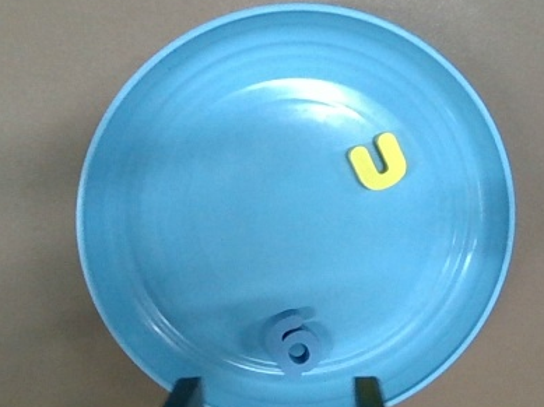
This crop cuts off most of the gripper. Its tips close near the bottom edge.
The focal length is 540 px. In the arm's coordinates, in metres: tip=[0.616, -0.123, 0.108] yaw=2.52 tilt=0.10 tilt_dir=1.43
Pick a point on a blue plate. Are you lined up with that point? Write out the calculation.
Blue plate: at (272, 265)
Spot straight below the gripper: (279, 280)
Gap right in the image: about -0.004 m
Gap up in the image: about 0.008 m
Image right, in the arm's axes = (cos(yaw), sin(yaw)) = (cos(2.52), sin(2.52)) = (-0.813, 0.582)
Image up, in the arm's axes = (-sin(yaw), cos(yaw)) = (-0.582, -0.813)
Move = gap right * image right + gap up * image up = -0.004 * (-0.813, 0.582) + 0.008 * (-0.582, -0.813) = (-0.001, -0.009) m
New position = tip + move = (0.616, -0.123) + (-0.001, -0.009) = (0.615, -0.132) m
Length of the move = sqrt((-0.001)^2 + (-0.009)^2) = 0.009 m
Lined up (within 0.02 m)? 0.009 < 0.02, so yes
